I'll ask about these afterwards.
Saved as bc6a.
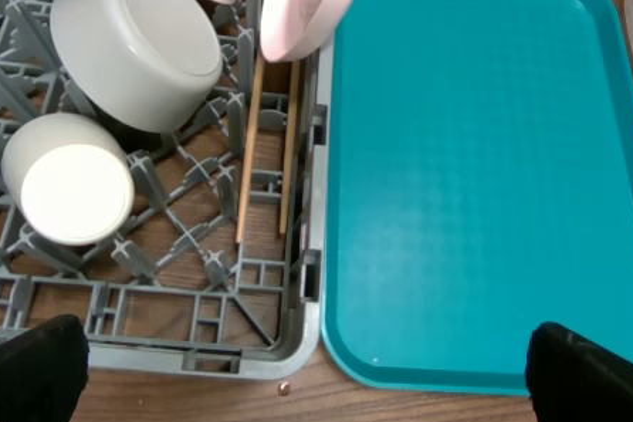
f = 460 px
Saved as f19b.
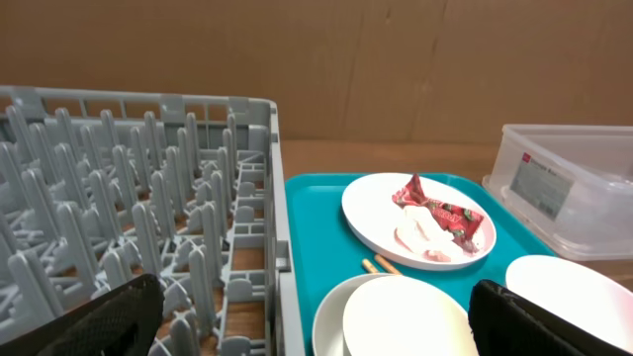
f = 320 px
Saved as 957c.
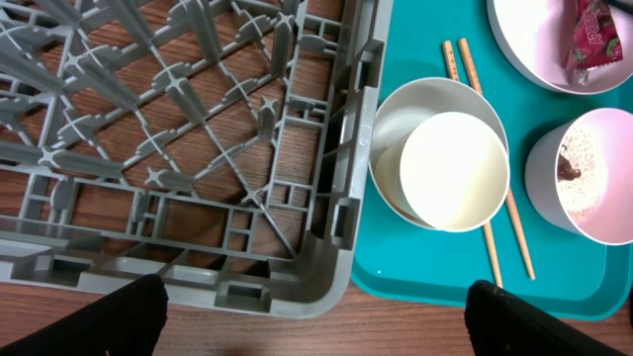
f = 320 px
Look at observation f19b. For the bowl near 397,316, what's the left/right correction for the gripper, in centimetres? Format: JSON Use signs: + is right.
{"right_cm": 4.7}
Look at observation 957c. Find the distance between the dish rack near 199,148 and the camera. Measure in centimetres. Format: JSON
{"estimate_cm": 26.2}
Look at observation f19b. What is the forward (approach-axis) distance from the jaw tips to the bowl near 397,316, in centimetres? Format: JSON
{"estimate_cm": 6.1}
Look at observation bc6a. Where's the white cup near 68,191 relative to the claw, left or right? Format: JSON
{"estimate": "left"}
